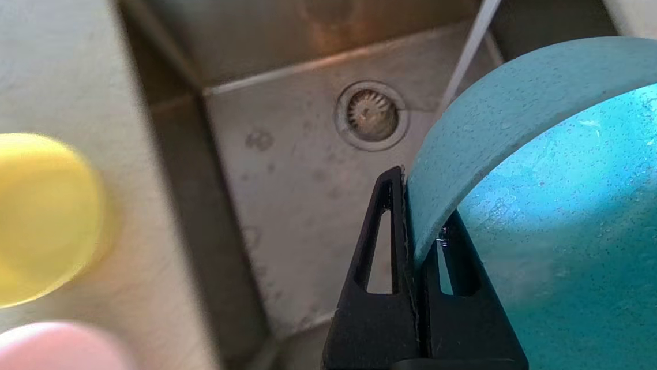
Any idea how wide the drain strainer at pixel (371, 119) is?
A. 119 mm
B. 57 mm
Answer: A
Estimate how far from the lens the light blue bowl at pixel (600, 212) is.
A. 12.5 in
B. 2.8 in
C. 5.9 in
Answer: C
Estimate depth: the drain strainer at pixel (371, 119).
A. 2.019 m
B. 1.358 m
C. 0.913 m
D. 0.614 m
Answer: D
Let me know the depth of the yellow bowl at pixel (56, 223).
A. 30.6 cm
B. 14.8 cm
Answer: A
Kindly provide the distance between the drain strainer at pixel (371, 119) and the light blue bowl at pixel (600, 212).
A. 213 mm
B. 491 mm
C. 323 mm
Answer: B
